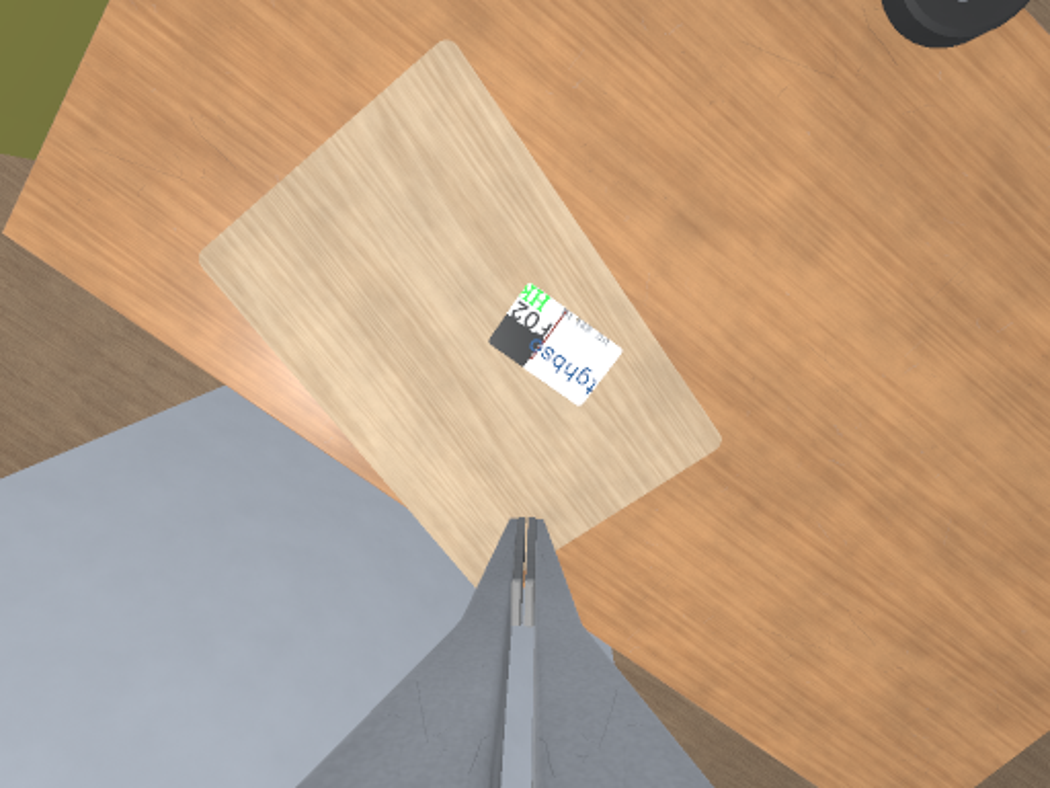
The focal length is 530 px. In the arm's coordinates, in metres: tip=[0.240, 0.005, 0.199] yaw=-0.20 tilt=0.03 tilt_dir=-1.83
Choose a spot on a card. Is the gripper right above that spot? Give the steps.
Card: pixel (554, 345)
Where the gripper would land: (535, 350)
Offset right in the image ≈ 0.014 m
Offset up in the image ≈ 0.004 m
Image right, in the arm's axes = (cos(yaw), sin(yaw)) = (cos(-0.20), sin(-0.20)) = (0.980, -0.199)
Image up, in the arm's axes = (-sin(yaw), cos(yaw)) = (0.199, 0.980)
Move = offset right × image right + offset up × image up = 0.014 × (0.980, -0.199) + 0.004 × (0.199, 0.980) = (0.015, 0.001) m
Target = tip + move = (0.240, 0.005) + (0.015, 0.001) = (0.255, 0.006) m
Distance to move = √(0.015² + 0.001²) = 0.015 m
Lined up (within 0.02 m)? 0.015 < 0.02, so yes
